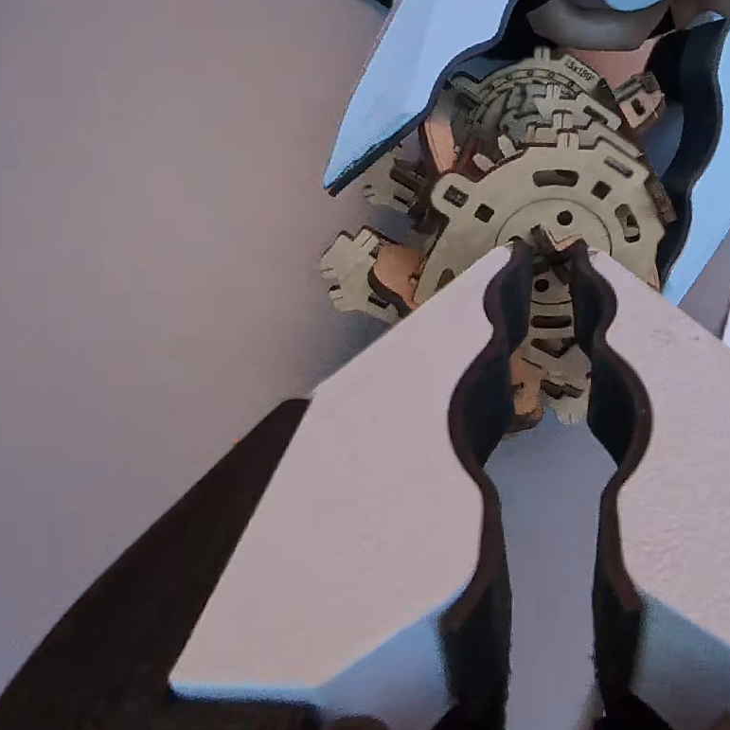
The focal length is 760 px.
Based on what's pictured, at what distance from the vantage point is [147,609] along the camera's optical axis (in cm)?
7.9

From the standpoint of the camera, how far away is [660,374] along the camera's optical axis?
9.3 cm

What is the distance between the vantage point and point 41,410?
20.1 centimetres

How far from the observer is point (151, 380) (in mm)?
209

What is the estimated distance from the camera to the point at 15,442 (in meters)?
0.197

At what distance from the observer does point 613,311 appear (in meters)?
0.106

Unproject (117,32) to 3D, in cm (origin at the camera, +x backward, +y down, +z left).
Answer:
(-25.1, -10.2, 6.9)

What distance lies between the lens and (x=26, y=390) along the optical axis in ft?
0.665

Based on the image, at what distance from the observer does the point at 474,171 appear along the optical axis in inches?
6.27

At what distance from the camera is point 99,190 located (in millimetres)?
228

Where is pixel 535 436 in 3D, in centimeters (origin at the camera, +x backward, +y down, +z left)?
(-22.1, 2.0, -5.2)
